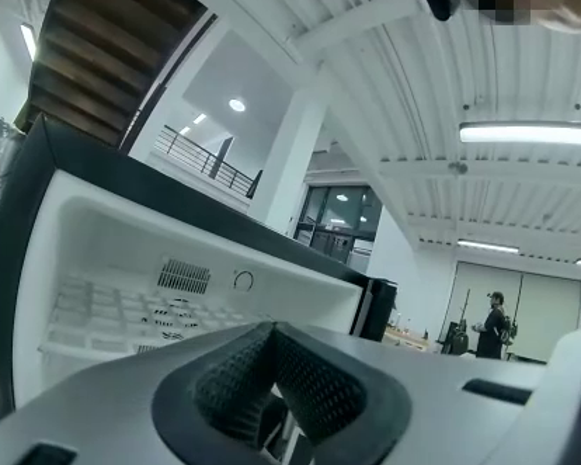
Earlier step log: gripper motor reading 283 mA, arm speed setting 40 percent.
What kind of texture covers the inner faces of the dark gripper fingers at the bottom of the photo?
A bumpy, dotted grid texture
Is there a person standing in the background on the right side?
Yes, there is
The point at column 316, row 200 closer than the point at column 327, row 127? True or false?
false
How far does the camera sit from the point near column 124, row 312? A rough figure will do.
~0.2 m
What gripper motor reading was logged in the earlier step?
283 mA
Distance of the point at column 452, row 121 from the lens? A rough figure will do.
~1.5 m
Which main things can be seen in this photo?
Gripper, open white-lined compartment, person, staircase, railing, ceiling lights
